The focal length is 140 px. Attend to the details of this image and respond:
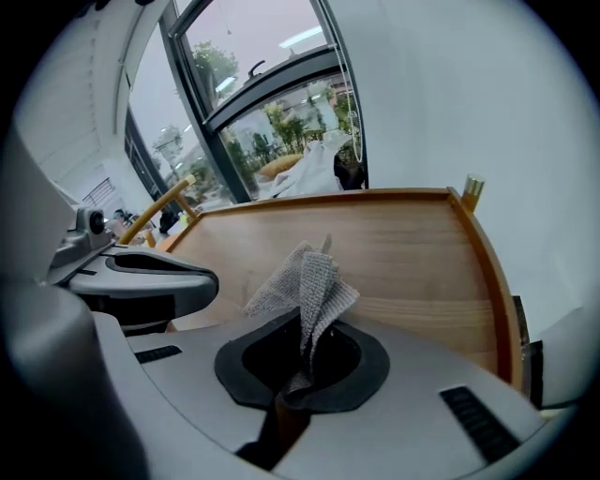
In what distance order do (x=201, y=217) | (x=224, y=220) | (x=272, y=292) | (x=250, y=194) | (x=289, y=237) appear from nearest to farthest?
1. (x=272, y=292)
2. (x=289, y=237)
3. (x=224, y=220)
4. (x=201, y=217)
5. (x=250, y=194)

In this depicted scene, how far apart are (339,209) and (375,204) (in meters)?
0.051

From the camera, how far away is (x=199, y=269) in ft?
0.304

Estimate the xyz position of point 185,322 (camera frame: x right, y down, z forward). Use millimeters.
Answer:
(-166, 116, 142)

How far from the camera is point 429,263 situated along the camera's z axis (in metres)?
0.104

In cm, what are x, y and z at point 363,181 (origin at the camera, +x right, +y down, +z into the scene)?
(23.8, -24.0, 54.8)

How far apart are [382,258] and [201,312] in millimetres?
226

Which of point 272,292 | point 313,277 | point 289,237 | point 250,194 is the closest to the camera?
point 313,277

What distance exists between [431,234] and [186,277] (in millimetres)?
221

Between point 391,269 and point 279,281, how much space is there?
4.10 inches

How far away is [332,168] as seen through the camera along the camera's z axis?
379 mm

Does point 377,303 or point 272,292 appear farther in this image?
point 272,292

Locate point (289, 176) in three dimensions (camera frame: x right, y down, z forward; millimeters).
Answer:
(-81, -292, 634)

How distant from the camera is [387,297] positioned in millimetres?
101

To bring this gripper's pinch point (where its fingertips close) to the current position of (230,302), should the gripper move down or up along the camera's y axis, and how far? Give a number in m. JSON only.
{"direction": "down", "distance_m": 0.023}

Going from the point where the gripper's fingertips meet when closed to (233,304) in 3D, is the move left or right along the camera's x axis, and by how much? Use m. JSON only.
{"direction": "left", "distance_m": 0.077}

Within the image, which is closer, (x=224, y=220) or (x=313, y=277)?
(x=313, y=277)

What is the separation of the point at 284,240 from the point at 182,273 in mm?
129

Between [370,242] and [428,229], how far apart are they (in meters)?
0.070

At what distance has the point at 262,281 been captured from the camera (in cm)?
15.6

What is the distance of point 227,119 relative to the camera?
0.586 meters

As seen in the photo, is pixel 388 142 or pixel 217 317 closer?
pixel 217 317

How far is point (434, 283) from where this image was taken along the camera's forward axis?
9.2 cm

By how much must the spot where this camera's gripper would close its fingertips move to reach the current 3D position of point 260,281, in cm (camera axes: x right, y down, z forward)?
(-4.7, -0.3, 5.0)

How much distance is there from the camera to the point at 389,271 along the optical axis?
11.6 cm

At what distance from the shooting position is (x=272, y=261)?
0.174 m

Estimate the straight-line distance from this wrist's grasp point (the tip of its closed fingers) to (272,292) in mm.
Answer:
34
